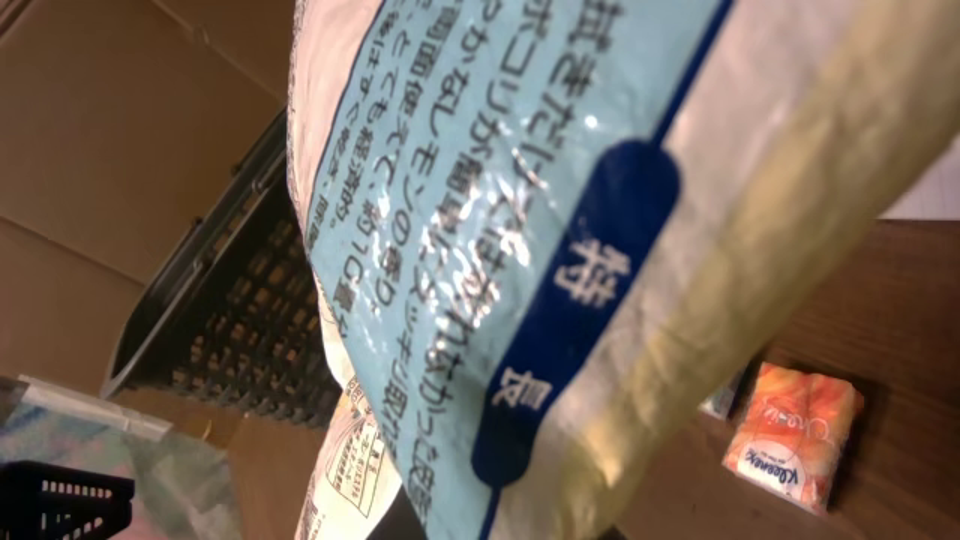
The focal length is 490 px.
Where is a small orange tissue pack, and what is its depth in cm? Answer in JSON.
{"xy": [785, 450], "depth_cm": 27.5}
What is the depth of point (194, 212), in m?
0.815
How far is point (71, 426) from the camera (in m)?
0.809
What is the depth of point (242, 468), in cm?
81.5
